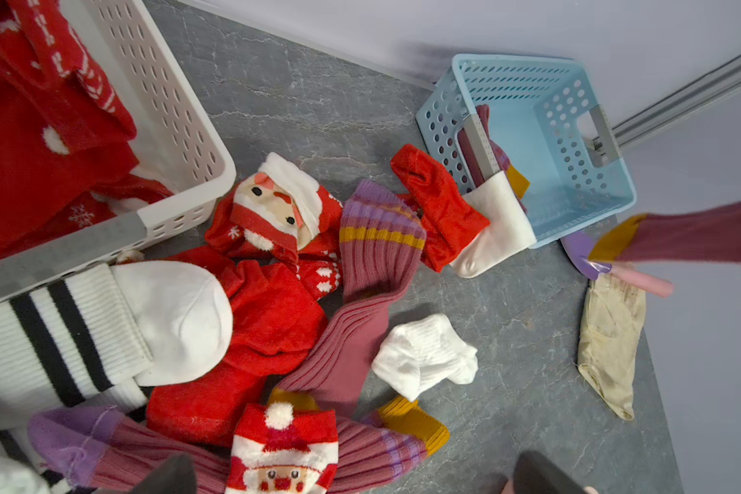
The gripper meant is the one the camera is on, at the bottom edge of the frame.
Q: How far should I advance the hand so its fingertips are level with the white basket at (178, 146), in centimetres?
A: 21.6 cm in the pointing direction.
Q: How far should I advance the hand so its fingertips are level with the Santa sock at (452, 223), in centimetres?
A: 26.2 cm in the pointing direction.
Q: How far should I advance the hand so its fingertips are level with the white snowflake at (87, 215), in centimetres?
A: 15.6 cm in the pointing direction.
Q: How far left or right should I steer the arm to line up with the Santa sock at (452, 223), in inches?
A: Best guess: 4.2 in right.
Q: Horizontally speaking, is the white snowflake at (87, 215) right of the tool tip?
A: nope
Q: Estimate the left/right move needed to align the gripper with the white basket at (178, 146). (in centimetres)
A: Estimate: 13.2 cm left.
